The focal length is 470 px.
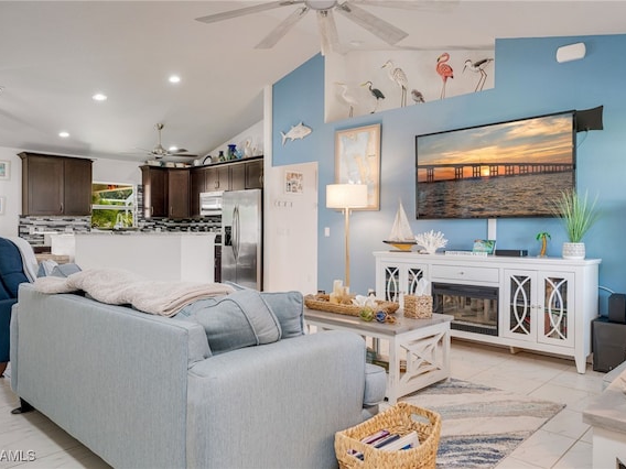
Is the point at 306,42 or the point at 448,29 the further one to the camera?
the point at 306,42

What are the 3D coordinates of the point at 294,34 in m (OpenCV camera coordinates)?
(-0.21, -2.33, 5.44)

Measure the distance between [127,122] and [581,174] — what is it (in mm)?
5765

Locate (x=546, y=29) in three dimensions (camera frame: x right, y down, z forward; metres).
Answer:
(1.94, -1.71, 3.91)

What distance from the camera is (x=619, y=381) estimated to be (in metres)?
1.73

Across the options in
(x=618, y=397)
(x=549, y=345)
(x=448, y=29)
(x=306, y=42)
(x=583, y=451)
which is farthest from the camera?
(x=306, y=42)

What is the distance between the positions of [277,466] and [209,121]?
624 centimetres

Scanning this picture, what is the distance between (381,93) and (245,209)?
2.57 metres

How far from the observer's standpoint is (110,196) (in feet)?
28.1

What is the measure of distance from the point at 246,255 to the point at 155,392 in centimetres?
522

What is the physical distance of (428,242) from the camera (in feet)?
15.1

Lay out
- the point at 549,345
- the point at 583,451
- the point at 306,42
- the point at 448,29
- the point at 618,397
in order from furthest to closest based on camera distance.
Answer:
the point at 306,42 > the point at 448,29 > the point at 549,345 > the point at 583,451 > the point at 618,397

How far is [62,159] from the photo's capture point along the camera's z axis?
7.41 metres

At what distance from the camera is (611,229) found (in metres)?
3.80

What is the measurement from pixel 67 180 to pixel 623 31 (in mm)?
7449

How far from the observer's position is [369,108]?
5861 millimetres

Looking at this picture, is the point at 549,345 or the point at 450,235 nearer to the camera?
the point at 549,345

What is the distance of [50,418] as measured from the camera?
8.14 ft

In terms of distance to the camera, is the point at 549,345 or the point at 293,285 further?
the point at 293,285

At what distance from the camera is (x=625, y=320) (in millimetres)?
3561

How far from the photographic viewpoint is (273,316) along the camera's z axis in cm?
184

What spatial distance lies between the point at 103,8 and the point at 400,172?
3.30 m

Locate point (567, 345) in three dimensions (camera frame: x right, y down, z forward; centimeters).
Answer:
(199, 87, 368)
